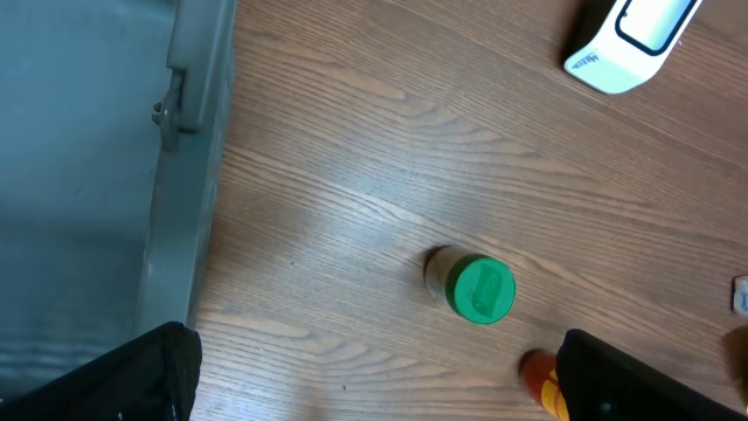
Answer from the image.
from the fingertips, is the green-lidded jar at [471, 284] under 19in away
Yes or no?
Yes
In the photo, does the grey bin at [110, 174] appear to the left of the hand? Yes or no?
Yes
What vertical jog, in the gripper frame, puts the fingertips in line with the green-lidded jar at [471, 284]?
Down 5.9in
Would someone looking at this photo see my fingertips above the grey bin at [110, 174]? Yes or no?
No
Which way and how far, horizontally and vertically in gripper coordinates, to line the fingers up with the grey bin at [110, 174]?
Left 10.0in / down 2.1in
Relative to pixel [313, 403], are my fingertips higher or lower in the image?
Higher
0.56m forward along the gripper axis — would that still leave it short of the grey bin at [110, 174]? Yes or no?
No
